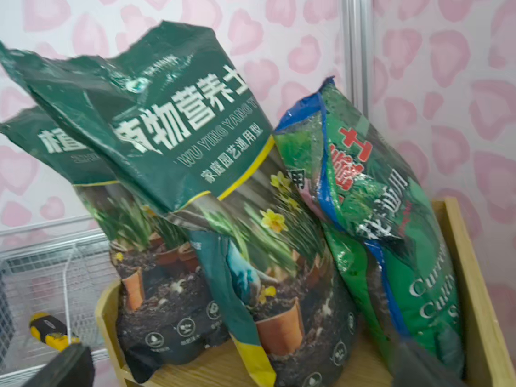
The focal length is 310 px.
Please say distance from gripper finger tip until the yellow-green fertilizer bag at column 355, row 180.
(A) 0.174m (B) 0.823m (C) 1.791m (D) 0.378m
A
